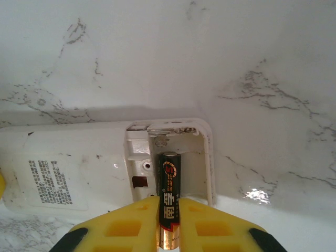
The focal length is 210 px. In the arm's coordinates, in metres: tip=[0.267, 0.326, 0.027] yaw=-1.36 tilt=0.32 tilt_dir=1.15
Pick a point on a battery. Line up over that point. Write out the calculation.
Battery: pixel (169, 176)
Going straight down, the gripper lands at: (169, 207)
Error right in the picture ≈ -0.001 m
Error up in the picture ≈ 0.016 m
Picture right, in the arm's axes = (cos(yaw), sin(yaw)) = (cos(-1.36), sin(-1.36)) = (0.209, -0.978)
Picture up, in the arm's axes = (-sin(yaw), cos(yaw)) = (0.978, 0.209)
Move = error right * picture right + error up * picture up = -0.001 * (0.209, -0.978) + 0.016 * (0.978, 0.209) = (0.015, 0.004) m
Target = tip + move = (0.267, 0.326) + (0.015, 0.004) = (0.282, 0.330) m
Length of the move = sqrt(0.015^2 + 0.004^2) = 0.016 m
Lined up before the move (within 0.02 m)? 0.016 < 0.02, so yes
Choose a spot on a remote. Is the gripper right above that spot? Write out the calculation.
Remote: pixel (79, 158)
Going straight down, the gripper lands at: (169, 207)
Error right in the picture ≈ -0.044 m
Error up in the picture ≈ 0.020 m
Picture right, in the arm's axes = (cos(yaw), sin(yaw)) = (cos(-1.36), sin(-1.36)) = (0.209, -0.978)
Picture up, in the arm's axes = (-sin(yaw), cos(yaw)) = (0.978, 0.209)
Move = error right * picture right + error up * picture up = -0.044 * (0.209, -0.978) + 0.020 * (0.978, 0.209) = (0.010, 0.047) m
Target = tip + move = (0.267, 0.326) + (0.010, 0.047) = (0.277, 0.373) m
Length of the move = sqrt(0.010^2 + 0.047^2) = 0.048 m
Lined up (within 0.02 m)? 0.048 >= 0.02, so no
